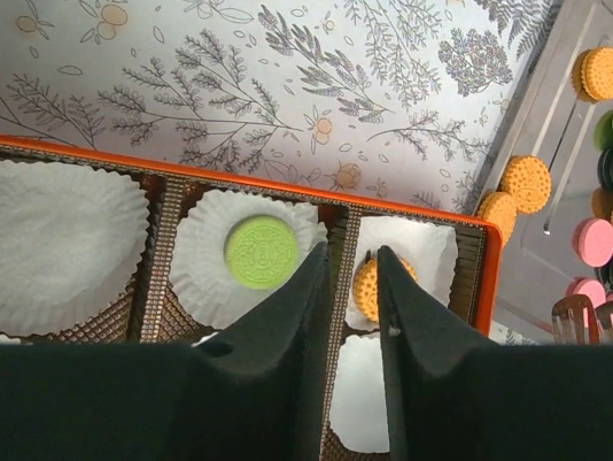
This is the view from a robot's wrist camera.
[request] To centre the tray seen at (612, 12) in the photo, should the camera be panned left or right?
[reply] right
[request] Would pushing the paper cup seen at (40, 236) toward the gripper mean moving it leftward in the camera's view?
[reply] no
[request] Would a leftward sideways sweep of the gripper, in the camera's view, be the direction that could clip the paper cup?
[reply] yes
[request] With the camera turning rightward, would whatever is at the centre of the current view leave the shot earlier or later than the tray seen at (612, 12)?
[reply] earlier
